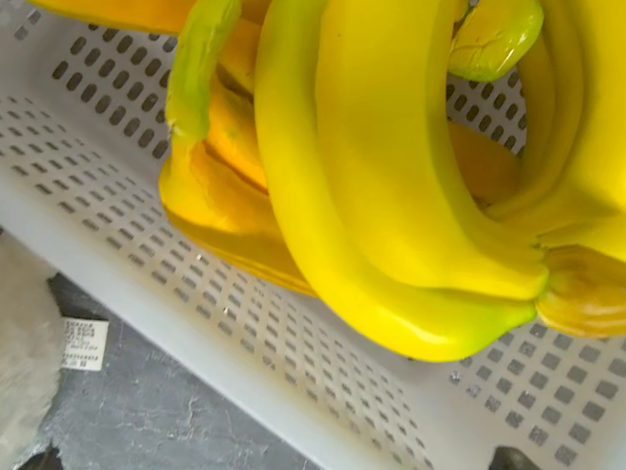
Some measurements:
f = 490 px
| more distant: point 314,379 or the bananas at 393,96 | point 314,379 |
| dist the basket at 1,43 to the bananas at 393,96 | 7 inches |
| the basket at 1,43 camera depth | 8 inches |
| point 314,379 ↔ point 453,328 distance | 2 inches |
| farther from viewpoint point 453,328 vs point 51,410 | point 51,410 |
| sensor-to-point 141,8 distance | 7 inches |
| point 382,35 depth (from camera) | 6 inches |
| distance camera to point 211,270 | 8 inches |
